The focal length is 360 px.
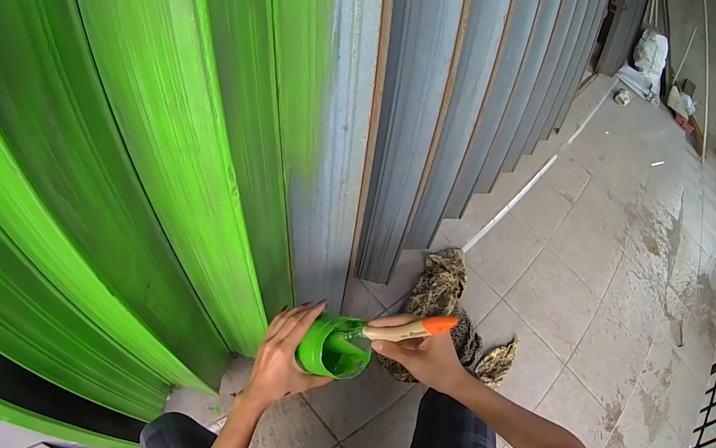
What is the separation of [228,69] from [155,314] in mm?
310

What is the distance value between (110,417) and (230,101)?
0.710 meters

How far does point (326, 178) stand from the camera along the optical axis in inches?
17.96

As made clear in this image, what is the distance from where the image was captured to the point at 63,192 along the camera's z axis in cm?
19.9

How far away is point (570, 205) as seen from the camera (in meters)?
1.185

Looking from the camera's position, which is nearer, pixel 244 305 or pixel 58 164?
pixel 58 164

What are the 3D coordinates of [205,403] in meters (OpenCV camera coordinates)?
(-0.315, 0.404, 0.663)

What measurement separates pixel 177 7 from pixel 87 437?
2.134 ft

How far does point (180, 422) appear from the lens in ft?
1.332

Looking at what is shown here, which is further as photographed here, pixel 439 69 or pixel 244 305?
pixel 244 305

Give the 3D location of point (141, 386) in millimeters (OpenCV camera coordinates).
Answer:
(-381, 313, 522)

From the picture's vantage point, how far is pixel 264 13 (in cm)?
26.5

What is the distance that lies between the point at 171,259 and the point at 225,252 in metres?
0.083

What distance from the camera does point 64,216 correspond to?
206 mm

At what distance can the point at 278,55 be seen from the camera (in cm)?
31.1

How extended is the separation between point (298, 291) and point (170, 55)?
513mm

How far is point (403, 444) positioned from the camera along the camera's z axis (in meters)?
0.695

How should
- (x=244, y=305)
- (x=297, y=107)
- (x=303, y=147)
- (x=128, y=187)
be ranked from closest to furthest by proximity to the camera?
(x=128, y=187) < (x=297, y=107) < (x=303, y=147) < (x=244, y=305)

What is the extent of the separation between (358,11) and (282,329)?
0.370 meters

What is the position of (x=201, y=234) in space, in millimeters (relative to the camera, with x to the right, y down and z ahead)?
(-174, 14, 374)

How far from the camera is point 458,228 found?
1.029 meters

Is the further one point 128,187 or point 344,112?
point 344,112

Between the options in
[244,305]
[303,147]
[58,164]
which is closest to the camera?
[58,164]
